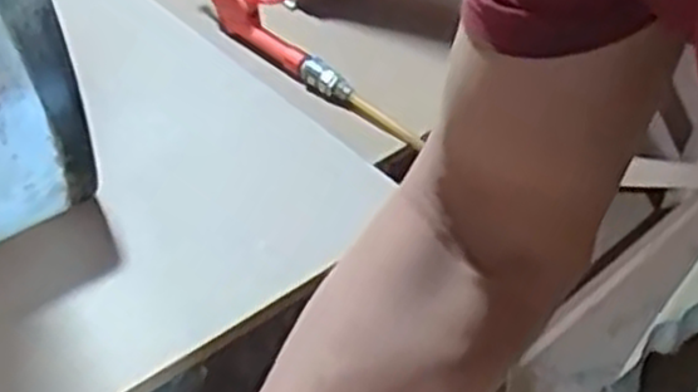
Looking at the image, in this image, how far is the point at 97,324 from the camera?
1.537 ft

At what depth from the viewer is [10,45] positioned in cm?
45.0

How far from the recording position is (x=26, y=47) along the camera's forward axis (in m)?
0.45

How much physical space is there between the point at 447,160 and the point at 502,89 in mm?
50

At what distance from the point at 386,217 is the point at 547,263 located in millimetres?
77

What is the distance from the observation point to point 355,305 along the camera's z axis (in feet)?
1.43

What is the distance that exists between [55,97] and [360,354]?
0.20 meters

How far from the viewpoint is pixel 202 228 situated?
1.737ft

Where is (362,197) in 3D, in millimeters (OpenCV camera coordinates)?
(8, 1, 580)

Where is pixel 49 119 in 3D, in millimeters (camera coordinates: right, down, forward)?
(-154, -39, 457)

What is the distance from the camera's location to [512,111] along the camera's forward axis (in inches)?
14.67

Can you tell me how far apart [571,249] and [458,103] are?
9.7 cm

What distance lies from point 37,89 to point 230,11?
43.5 centimetres

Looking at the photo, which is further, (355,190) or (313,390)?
(355,190)

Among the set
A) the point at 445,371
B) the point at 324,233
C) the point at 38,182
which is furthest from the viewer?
the point at 324,233

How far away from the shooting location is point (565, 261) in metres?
0.43

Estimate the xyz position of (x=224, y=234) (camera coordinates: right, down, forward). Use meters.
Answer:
(-0.073, 0.023, 0.533)

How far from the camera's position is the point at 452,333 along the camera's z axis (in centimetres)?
42.3

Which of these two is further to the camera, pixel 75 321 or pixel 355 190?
pixel 355 190

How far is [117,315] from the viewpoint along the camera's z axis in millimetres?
476

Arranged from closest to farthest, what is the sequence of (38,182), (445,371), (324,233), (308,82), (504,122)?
(504,122) → (445,371) → (38,182) → (324,233) → (308,82)

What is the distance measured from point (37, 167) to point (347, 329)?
0.591ft

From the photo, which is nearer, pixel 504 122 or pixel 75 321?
pixel 504 122
